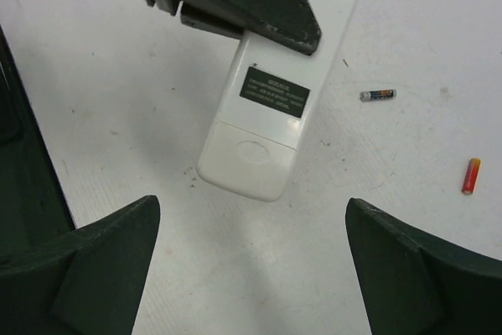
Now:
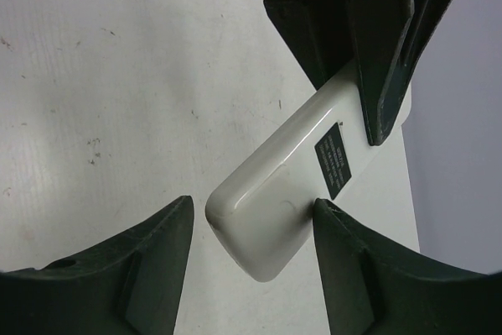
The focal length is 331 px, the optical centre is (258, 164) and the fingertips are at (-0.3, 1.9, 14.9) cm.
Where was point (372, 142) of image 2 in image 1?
[306, 52]
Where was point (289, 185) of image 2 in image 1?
[235, 130]
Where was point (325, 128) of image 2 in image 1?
[242, 78]
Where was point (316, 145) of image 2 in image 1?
[241, 93]
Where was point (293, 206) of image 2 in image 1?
[252, 141]
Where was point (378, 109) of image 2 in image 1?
[274, 33]
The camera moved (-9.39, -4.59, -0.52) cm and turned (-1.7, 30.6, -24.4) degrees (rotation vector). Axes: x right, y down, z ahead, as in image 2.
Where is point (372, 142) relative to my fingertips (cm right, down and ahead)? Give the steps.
Match in image 1: (306, 52)
Lens distortion: small
Corrected for the turn = (306, 52) rotated by (1.7, -30.6, 24.4) degrees = (176, 30)
Parallax in x = 176 - 372 = -196 px
Pixels from centre = 176 - 258 = -82 px
Depth = (focal length × move right - pixels from centre × move ahead) / parallax = (331 × (-9.39) - (-82) × (-0.52)) / (-196) = (-3108.09 - 42.64) / (-196) = -3150.73 / (-196) = 16.1 cm
Right of the camera = (x - centre x) × depth / focal length = (372 - 258) × 16.1 / 331 = 5.5 cm
Down from the camera = (y - centre y) × depth / focal length = (142 - 164) × 16.1 / 331 = -1.1 cm
Offset = (right, down, depth) - fingertips = (5.5, -1.1, 16.1) - (-0.3, 1.9, 14.9) = (5.8, -3.0, 1.2) cm
Is that point where the fingertips would close? no
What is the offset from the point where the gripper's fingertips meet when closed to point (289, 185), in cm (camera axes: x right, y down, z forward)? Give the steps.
Match in image 1: (235, 130)
Lens distortion: small
Corrected for the turn = (235, 130) rotated by (1.7, -30.6, 24.4) degrees = (60, 62)
Parallax in x = 60 - 289 = -229 px
Pixels from centre = 60 - 258 = -198 px
Depth = (focal length × move right - pixels from centre × move ahead) / parallax = (331 × (-9.39) - (-198) × (-0.52)) / (-229) = (-3108.09 - 102.96) / (-229) = -3211.05 / (-229) = 14.0 cm
Right of the camera = (x - centre x) × depth / focal length = (289 - 258) × 14.0 / 331 = 1.3 cm
Down from the camera = (y - centre y) × depth / focal length = (185 - 164) × 14.0 / 331 = 0.9 cm
Offset = (right, down, depth) - fingertips = (1.3, 0.9, 14.0) - (-0.3, 1.9, 14.9) = (1.6, -1.0, -0.9) cm
Is that point where the fingertips would close? maybe
